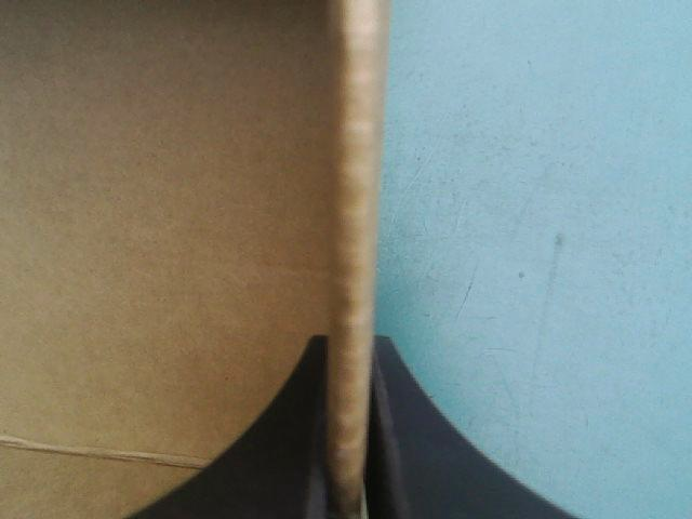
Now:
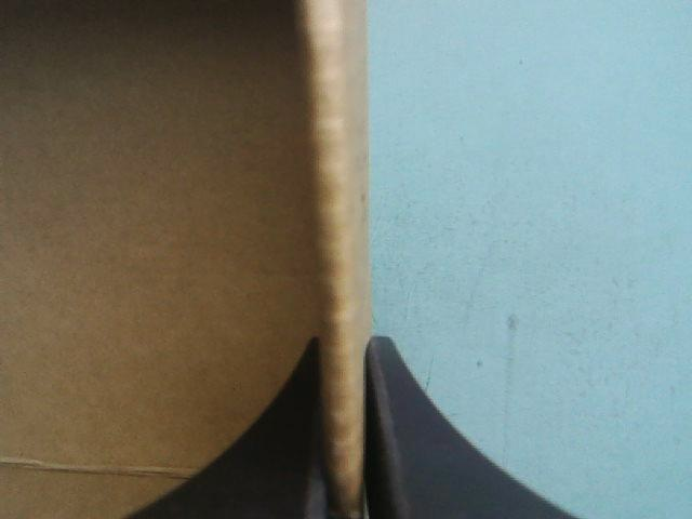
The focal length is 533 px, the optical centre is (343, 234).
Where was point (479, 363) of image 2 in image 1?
[522, 275]
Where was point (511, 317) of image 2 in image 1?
[559, 235]
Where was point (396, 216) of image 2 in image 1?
[455, 134]
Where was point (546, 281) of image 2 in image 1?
[599, 204]
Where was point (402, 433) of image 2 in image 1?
on the gripper
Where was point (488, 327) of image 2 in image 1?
[534, 242]
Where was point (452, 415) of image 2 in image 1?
[490, 319]
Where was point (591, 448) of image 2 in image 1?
[624, 361]
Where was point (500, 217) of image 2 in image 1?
[559, 140]
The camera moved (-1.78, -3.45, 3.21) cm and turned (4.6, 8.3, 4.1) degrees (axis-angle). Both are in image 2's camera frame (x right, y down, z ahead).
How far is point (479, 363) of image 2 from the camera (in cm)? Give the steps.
Match in image 1: (522, 275)
Lens distortion: small
With the camera's turn undone = (522, 275) rotated by (-4.6, -8.3, -4.1) degrees = (445, 306)
Shift in y = 306 - 363 = -57 px
Pixels from centre = 306 - 234 = 72 px
Depth = (focal length × move down - pixels from centre × move ahead) / shift = (533 × (-3.45) - 72 × 3.21) / (-57) = (-1838.85 - 231.12) / (-57) = -2069.97 / (-57) = 36.3 cm
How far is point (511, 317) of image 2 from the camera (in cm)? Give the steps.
Match in image 1: (559, 235)
Lens distortion: small
With the camera's turn undone = (559, 235) rotated by (-4.6, -8.3, -4.1) degrees = (475, 265)
Shift in y = 265 - 317 = -52 px
Pixels from centre = 265 - 234 = 31 px
Depth = (focal length × move down - pixels from centre × move ahead) / shift = (533 × (-3.45) - 31 × 3.21) / (-52) = (-1838.85 - 99.51) / (-52) = -1938.36 / (-52) = 37.3 cm
